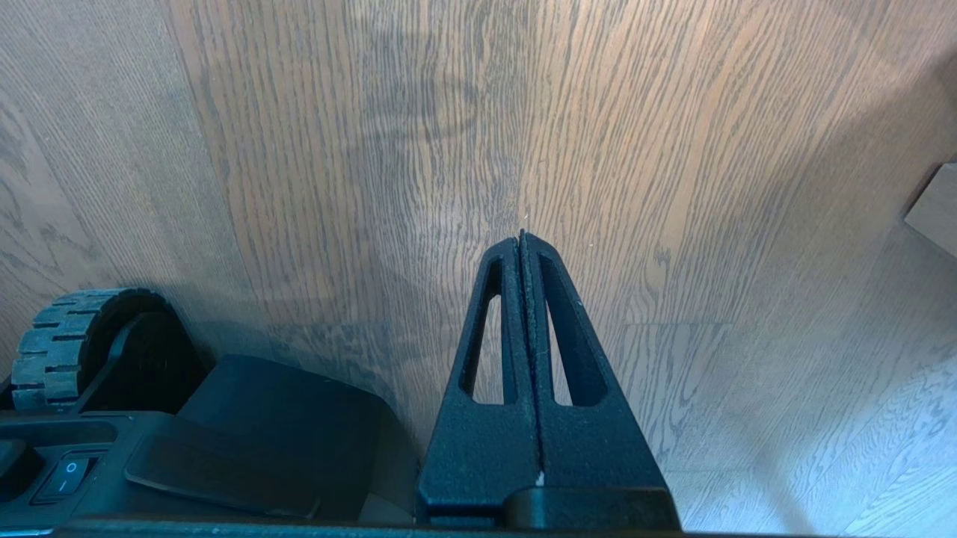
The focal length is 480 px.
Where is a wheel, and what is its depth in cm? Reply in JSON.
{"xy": [64, 346], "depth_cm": 36.8}
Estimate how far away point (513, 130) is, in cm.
38.6
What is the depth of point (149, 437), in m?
0.33
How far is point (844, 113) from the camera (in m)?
0.39
